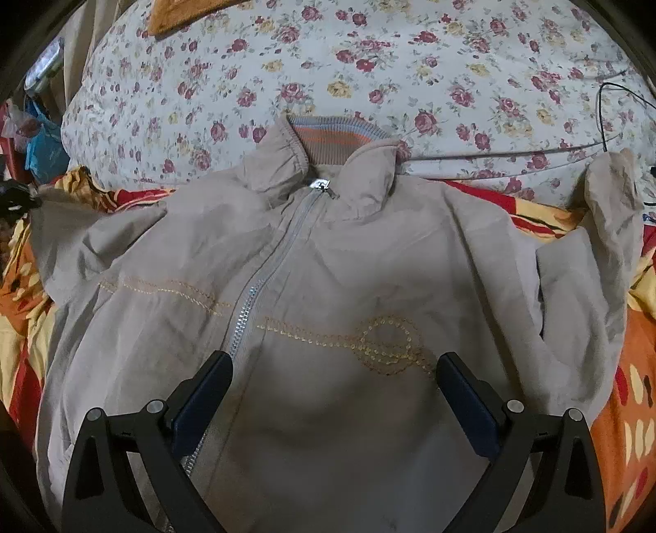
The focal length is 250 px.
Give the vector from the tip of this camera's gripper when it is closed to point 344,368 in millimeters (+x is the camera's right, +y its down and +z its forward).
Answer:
(5, 8, -8)

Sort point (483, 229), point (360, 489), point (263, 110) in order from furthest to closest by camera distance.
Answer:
point (263, 110)
point (483, 229)
point (360, 489)

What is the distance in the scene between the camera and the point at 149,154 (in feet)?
0.982

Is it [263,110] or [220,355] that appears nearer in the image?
[220,355]

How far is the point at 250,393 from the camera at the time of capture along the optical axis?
0.115 m

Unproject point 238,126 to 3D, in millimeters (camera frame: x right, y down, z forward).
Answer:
(-120, -196, 261)

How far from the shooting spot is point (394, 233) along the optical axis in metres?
0.182

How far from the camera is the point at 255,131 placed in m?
0.260

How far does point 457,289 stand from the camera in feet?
0.468

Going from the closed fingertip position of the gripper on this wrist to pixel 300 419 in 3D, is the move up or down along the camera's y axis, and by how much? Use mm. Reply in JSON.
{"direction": "down", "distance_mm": 29}

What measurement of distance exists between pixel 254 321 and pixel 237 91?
11.83 inches

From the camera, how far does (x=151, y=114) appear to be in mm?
275

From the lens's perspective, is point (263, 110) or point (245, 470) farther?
point (263, 110)

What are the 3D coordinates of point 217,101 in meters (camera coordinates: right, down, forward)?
(-0.156, -0.243, 0.252)

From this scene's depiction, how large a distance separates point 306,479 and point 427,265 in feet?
0.466

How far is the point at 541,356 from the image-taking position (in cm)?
8.6

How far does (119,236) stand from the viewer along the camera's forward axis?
186 mm

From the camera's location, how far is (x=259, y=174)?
0.740ft

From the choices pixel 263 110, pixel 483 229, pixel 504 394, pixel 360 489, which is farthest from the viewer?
pixel 263 110

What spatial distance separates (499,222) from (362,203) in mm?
114

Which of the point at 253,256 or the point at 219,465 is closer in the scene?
the point at 219,465

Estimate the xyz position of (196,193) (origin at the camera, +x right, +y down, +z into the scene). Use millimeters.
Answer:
(-151, -97, 238)

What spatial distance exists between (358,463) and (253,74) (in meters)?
0.395

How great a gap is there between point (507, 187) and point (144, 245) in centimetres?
38.9

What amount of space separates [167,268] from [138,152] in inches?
13.48

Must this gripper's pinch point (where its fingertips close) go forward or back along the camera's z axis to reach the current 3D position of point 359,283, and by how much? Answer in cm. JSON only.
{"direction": "forward", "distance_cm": 2.9}

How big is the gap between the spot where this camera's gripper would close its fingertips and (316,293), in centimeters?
4.1
